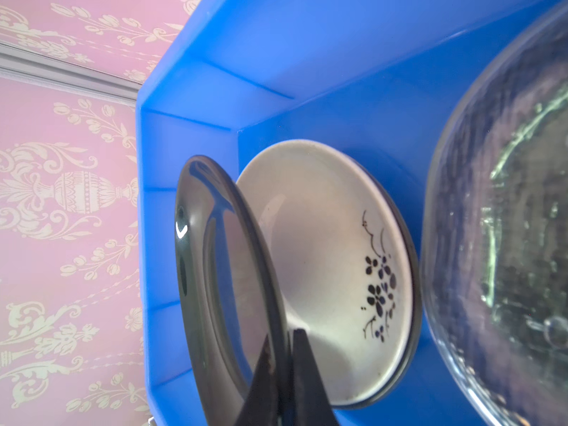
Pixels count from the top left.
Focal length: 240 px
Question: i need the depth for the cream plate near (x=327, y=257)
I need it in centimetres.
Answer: The depth is 16 cm.

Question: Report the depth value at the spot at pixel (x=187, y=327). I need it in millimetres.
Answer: 188 mm from the camera.

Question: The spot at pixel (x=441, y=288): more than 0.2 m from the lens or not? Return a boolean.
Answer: false

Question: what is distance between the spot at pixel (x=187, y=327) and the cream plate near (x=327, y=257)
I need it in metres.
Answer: ~0.12 m

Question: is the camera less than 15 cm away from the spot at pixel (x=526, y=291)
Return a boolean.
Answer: true

